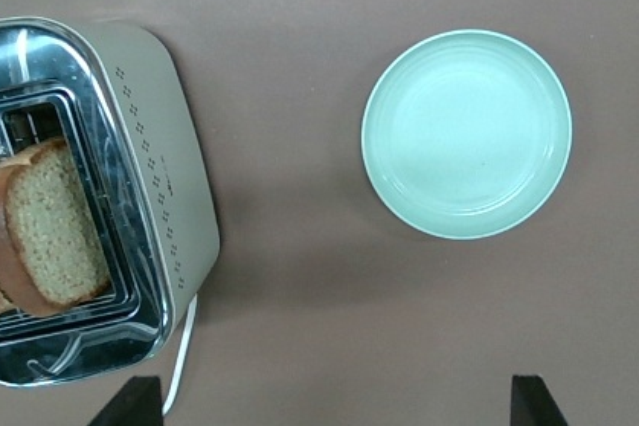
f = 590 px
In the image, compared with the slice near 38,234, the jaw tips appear lower.
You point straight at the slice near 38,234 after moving 20.0 centimeters to the left and 0.1 centimeters up.
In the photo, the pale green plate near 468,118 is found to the right of the gripper.
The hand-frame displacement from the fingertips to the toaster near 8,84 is 22.2 centimeters to the left, 9.3 centimeters up and 21.3 centimeters forward.
